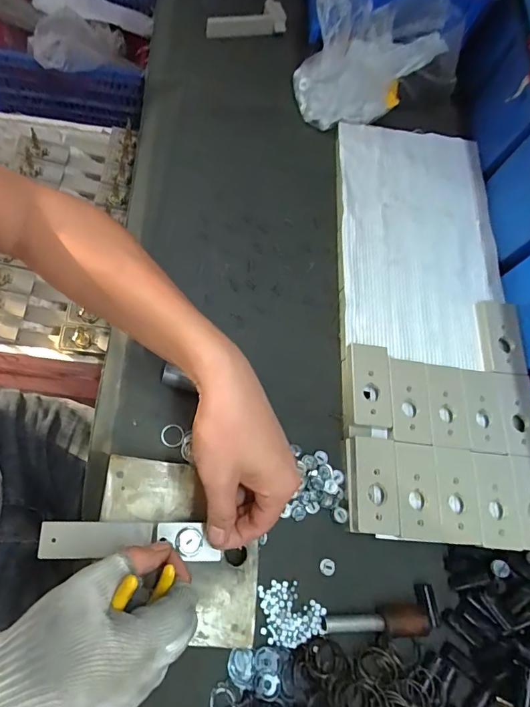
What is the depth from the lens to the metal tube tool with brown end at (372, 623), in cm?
38.4
